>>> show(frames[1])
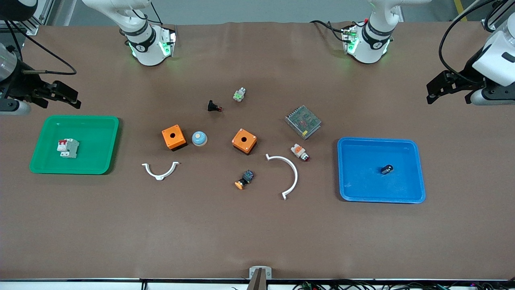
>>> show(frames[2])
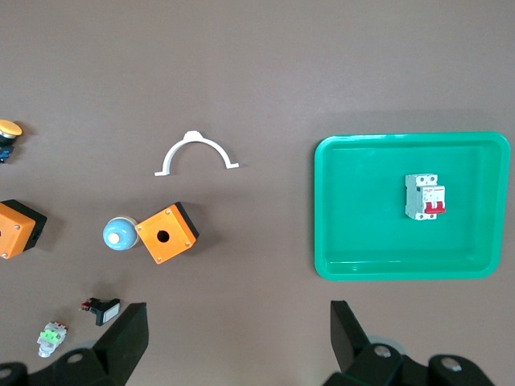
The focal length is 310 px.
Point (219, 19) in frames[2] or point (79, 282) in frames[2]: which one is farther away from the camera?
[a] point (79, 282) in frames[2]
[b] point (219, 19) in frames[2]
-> a
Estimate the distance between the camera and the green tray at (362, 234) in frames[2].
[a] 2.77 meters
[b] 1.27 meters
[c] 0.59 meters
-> c
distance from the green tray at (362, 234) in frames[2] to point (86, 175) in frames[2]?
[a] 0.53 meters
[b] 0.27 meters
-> a
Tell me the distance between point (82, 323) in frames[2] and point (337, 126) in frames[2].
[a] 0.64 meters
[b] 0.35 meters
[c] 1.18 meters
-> a
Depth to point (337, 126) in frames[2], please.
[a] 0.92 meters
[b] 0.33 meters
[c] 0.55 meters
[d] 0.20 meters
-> c
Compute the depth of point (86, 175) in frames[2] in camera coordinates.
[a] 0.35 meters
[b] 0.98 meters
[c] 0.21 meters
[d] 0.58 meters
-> d
